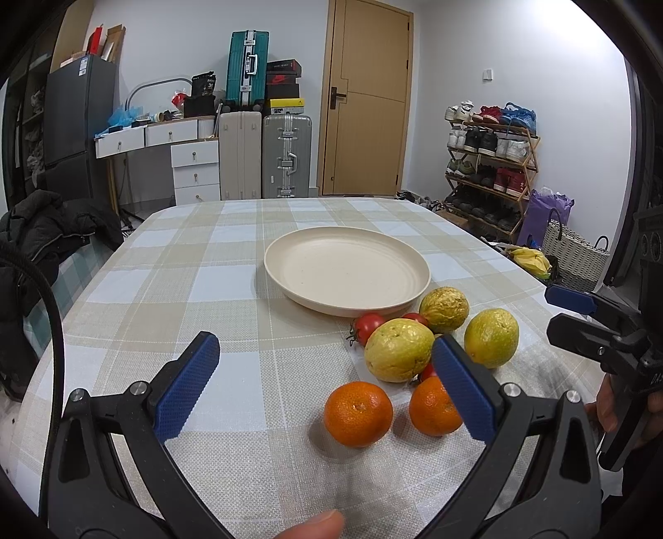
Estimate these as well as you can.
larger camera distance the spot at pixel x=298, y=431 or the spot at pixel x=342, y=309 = the spot at pixel x=342, y=309
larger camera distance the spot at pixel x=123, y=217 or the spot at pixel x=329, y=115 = the spot at pixel x=329, y=115
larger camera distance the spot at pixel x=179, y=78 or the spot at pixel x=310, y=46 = the spot at pixel x=310, y=46
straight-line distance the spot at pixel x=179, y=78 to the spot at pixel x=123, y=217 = 1.55 m
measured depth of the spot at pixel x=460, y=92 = 1.98 m
